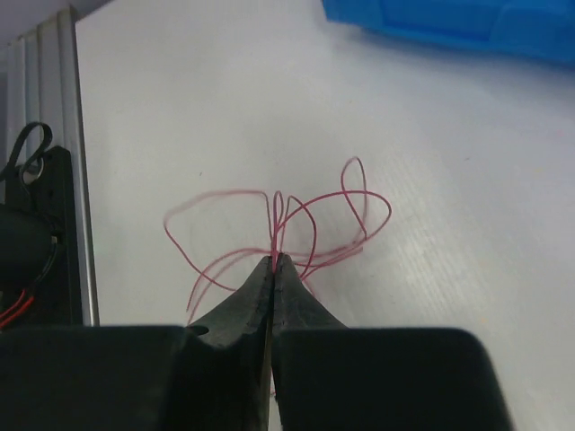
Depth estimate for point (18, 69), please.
407 mm
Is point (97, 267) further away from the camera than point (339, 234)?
Yes
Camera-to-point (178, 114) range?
302 mm
